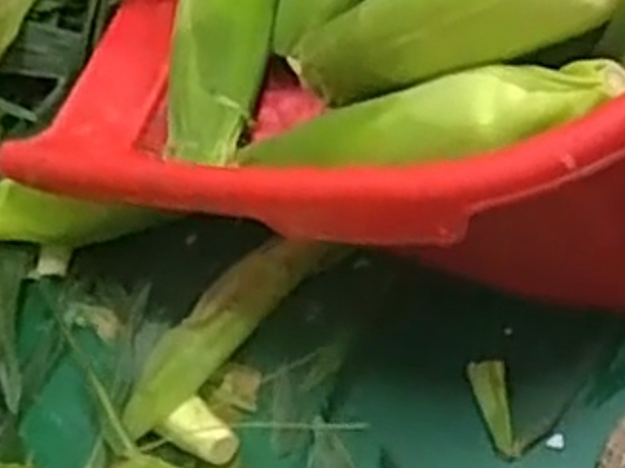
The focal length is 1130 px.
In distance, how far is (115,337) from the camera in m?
0.69

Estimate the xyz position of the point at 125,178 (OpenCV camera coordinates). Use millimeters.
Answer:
(-91, -27, 594)

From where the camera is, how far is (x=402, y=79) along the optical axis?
0.54 m

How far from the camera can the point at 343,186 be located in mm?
515

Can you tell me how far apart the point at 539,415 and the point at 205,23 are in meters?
0.29

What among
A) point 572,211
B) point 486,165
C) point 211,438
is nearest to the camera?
point 486,165

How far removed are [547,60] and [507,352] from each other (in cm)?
20.7

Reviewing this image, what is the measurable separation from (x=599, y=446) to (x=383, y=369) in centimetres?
13.2

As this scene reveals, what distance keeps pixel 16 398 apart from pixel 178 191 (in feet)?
0.61

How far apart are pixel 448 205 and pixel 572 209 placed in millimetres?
97

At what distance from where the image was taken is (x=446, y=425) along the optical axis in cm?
63.0

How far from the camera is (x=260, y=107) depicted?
713 mm

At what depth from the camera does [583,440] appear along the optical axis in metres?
0.60

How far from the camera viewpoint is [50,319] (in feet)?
2.34

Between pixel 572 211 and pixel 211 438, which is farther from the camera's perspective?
pixel 211 438

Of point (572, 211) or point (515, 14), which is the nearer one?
point (515, 14)

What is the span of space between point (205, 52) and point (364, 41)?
14.5 centimetres

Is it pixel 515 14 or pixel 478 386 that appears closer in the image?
pixel 515 14

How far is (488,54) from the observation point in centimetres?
50.4

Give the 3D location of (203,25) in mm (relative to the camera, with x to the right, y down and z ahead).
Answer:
(-60, -119, 674)

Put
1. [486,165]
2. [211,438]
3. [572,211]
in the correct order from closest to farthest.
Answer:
[486,165] → [572,211] → [211,438]

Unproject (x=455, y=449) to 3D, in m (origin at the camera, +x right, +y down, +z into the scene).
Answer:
(0.079, 0.118, 0.616)

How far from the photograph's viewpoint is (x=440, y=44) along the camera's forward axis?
1.675 feet
